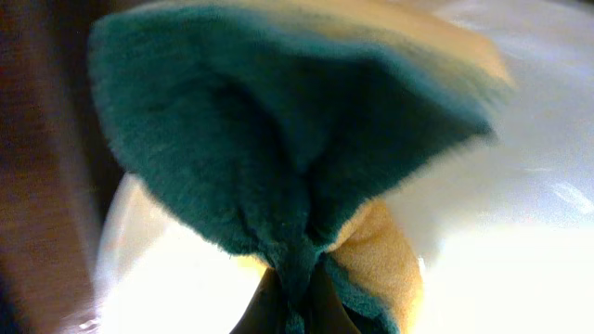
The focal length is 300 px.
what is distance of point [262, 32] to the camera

85 millimetres

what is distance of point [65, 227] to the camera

107 millimetres

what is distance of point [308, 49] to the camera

88 millimetres

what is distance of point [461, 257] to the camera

109 millimetres

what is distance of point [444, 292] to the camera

113 millimetres

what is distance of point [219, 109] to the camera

87 millimetres

